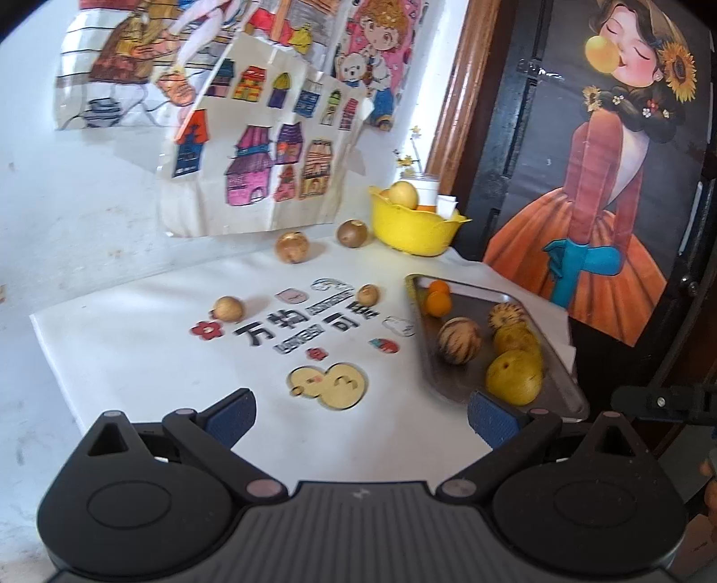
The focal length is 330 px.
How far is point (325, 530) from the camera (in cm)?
4.8
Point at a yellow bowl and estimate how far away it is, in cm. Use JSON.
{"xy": [424, 233], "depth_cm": 60.6}
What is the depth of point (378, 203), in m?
0.615
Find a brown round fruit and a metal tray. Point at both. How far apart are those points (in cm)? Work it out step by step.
Brown round fruit: pixel (352, 233), depth ≈ 58.7 cm
Metal tray: pixel (561, 395), depth ≈ 32.9 cm
Gap across the image ≈ 34.4 cm
Depth gap = 58.7 - 32.9 = 25.8 cm
Distance = √(gap across the image² + depth gap²) = √(34.4² + 25.8²) = 43.0 cm
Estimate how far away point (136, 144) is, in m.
0.251
